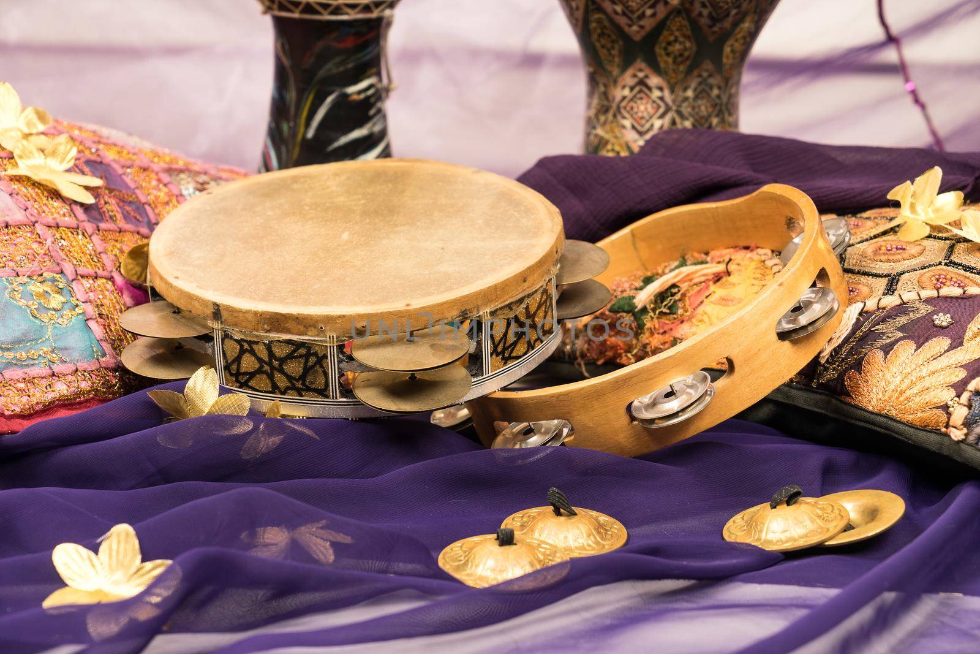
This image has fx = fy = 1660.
### If you measured straight from the brass jingle near x=497, y=558 to the metal jingle disc near x=411, y=349 with a ruler, what would you get? [cm] Return JSON.
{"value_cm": 11.4}

### How long is the metal jingle disc near x=411, y=349 from one end to the other? [cm] Return JSON.
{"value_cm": 5.7}

### I wonder which is bigger, the pair of zills near x=533, y=543 or the brass jingle near x=497, y=558. Return JSON.
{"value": "pair of zills"}

